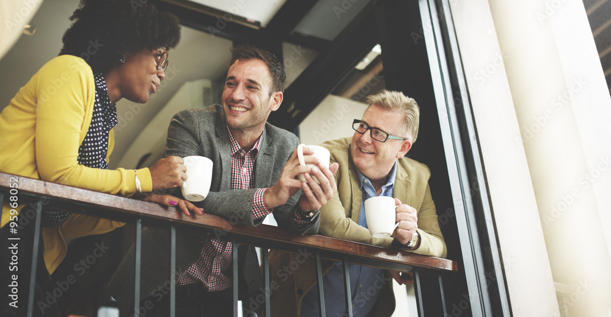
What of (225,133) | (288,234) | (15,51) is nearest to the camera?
(288,234)

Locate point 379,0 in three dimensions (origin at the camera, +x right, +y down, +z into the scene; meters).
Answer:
(0.41, -0.87, 2.73)

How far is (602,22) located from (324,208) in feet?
4.17

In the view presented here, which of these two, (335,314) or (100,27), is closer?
(100,27)

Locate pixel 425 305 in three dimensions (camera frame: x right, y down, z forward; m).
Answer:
(0.52, 0.64, 2.17)

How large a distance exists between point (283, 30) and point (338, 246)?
2.23 metres

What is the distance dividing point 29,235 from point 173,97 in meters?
2.80

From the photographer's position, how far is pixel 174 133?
1751mm

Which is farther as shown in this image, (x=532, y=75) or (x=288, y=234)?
(x=532, y=75)

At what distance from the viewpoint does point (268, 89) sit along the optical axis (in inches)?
81.9

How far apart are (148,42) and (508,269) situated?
167 centimetres

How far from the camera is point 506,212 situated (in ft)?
6.90

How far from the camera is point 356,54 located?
3072 mm

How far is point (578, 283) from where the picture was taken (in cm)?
185

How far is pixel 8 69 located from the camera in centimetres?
302

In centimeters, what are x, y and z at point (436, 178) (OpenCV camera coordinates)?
(59, 9, 225)

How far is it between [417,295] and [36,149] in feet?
4.32

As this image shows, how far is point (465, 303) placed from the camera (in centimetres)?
200

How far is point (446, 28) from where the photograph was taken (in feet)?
7.96

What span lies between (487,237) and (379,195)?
0.48 metres

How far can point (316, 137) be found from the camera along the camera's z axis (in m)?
3.47

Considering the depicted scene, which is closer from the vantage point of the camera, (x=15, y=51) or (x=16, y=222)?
(x=16, y=222)

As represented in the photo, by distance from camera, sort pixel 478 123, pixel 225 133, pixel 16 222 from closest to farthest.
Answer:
pixel 16 222
pixel 225 133
pixel 478 123
